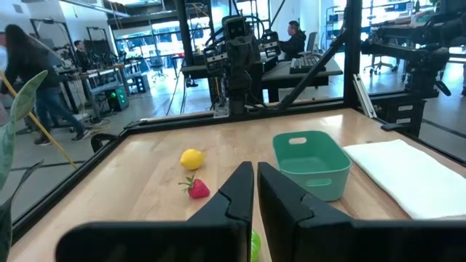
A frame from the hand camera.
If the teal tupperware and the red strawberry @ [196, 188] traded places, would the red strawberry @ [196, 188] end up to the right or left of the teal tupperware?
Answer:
Right.
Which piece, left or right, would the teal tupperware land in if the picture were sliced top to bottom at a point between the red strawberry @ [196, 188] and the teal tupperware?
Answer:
Right.
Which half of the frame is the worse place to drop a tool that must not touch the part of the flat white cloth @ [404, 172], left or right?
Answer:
Right.
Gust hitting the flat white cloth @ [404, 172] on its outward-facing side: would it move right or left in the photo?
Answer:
Left.
